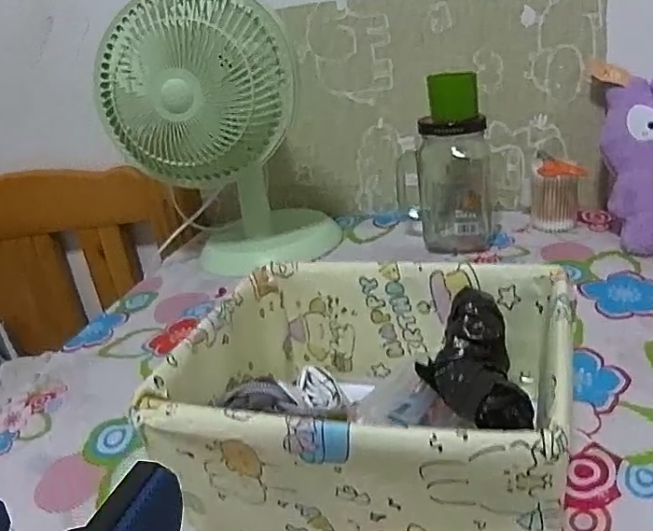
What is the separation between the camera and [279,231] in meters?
0.677

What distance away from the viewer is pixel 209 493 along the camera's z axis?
25.6 centimetres

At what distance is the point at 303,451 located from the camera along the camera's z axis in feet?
0.724

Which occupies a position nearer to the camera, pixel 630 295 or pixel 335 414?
pixel 335 414

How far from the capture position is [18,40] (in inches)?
31.47

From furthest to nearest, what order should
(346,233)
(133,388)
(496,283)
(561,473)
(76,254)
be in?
(76,254) > (346,233) > (133,388) > (496,283) > (561,473)

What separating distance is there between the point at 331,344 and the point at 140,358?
0.204 metres

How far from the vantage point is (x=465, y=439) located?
0.640 feet

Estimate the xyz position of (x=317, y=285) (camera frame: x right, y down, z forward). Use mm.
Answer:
(-6, 12, 363)

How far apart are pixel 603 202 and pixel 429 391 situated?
1.621 feet

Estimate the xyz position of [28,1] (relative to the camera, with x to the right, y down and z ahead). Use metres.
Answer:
(-0.495, -0.424, 0.768)

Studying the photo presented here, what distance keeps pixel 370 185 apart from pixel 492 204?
205 mm

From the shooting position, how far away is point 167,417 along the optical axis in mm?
239

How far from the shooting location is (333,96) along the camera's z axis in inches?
28.00

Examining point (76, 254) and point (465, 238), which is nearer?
point (465, 238)

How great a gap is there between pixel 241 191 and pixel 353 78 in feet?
0.655

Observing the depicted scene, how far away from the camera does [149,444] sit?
0.827 feet

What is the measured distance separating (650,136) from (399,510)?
490mm

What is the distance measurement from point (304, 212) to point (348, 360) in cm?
38.1

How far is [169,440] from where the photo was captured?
0.804 feet

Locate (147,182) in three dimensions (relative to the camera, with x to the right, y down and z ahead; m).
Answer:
(-0.256, -0.119, 0.786)

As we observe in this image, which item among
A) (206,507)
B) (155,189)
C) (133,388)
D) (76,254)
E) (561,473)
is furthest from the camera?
(76,254)

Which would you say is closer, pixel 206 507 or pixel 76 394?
pixel 206 507
